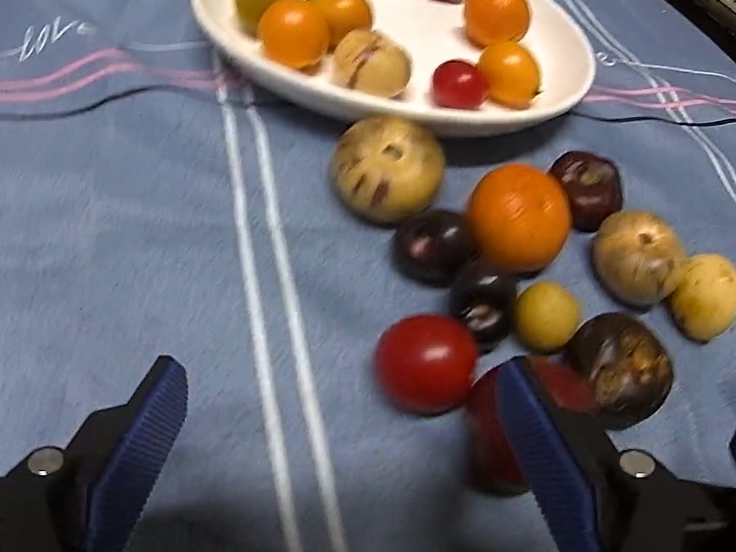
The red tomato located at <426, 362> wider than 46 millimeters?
nope

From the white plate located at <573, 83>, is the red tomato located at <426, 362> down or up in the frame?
down

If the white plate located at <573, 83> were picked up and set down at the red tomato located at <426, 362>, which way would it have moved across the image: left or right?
left

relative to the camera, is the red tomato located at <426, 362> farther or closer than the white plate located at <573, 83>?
closer

